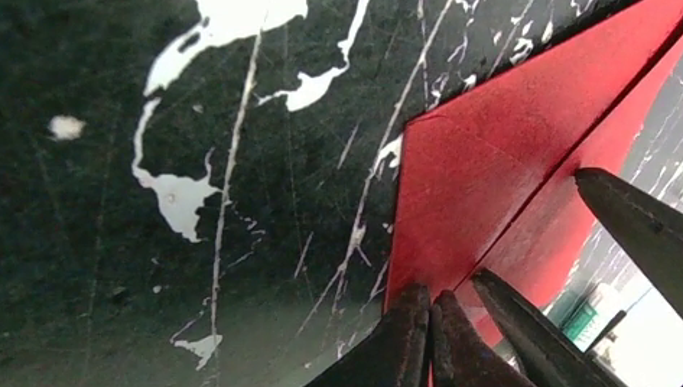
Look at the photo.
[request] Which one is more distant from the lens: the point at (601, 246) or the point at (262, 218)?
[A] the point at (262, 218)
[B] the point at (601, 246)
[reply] [B]
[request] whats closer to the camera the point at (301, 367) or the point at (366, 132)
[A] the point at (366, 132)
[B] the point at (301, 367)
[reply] [A]
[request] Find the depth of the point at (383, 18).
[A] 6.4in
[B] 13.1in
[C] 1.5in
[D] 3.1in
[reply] [D]
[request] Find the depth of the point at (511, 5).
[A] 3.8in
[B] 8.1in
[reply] [A]
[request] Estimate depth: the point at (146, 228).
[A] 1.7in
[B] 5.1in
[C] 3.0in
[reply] [C]
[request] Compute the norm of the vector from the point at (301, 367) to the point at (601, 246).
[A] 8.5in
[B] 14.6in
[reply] [A]
